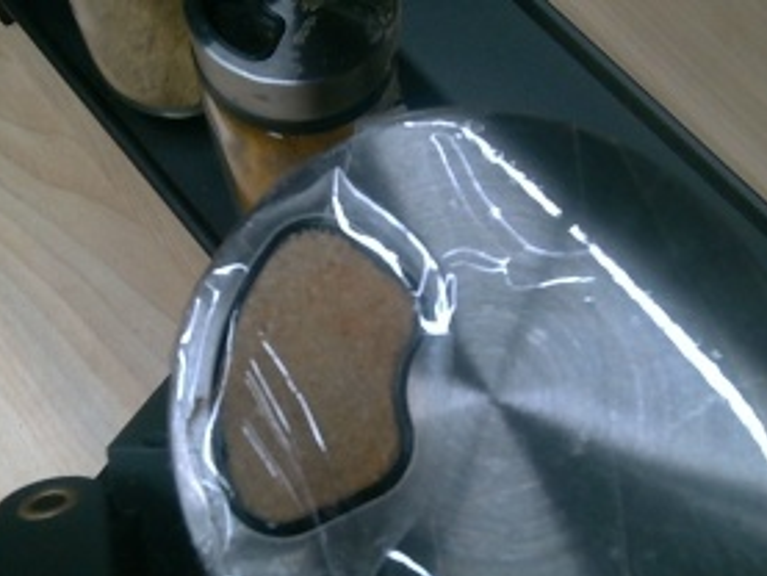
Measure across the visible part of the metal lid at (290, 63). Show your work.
Actual span ≈ 5.2 cm
Opposite edges: (197, 63), (391, 63)
Span in the image = 391 − 197 = 194 px
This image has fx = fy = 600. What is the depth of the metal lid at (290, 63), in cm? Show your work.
Distance = focal length × actual span / span in the image = 600 × 5.2 / 194 = 16.1 cm
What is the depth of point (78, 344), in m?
0.258
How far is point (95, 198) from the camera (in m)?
0.279
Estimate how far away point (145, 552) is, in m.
0.073
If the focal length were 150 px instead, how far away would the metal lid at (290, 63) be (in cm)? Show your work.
Distance = focal length × actual span / span in the image = 150 × 5.2 / 194 = 4.0 cm
